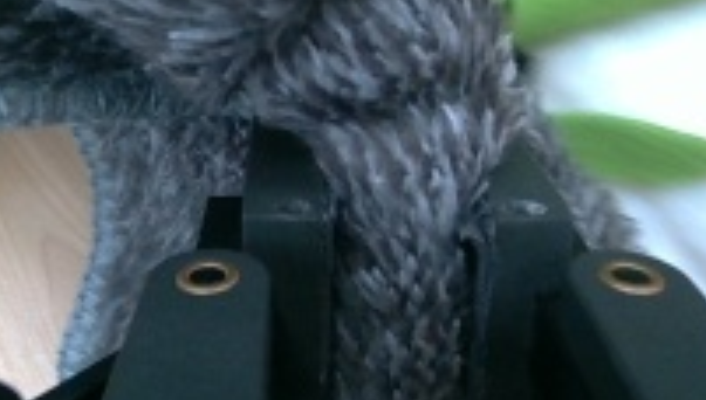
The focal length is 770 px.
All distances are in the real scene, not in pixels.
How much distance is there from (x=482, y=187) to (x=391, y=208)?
10mm

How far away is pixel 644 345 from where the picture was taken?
0.07 meters

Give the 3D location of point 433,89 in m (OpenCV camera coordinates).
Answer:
(0.009, -0.012, 0.083)

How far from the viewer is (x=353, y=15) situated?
0.08 m

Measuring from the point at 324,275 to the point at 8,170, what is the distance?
0.706ft

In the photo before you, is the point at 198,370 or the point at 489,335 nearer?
the point at 198,370

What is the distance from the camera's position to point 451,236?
0.08 m

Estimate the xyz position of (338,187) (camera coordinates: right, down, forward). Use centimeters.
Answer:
(-0.2, -0.2, 8.4)

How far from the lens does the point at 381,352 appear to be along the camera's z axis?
0.09 meters

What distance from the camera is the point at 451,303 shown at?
0.08m

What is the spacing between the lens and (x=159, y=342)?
63 mm

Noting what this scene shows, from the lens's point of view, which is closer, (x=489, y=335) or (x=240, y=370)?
(x=240, y=370)

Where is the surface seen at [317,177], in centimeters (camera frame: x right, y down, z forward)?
(-0.4, -0.3, 8.4)

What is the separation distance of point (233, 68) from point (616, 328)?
47 mm

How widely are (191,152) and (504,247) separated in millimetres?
51

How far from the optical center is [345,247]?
84mm

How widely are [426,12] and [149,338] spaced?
0.04m

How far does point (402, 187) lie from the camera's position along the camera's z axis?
3.24 inches

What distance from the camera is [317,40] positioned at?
8.0 cm

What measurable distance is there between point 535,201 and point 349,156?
2.0 cm
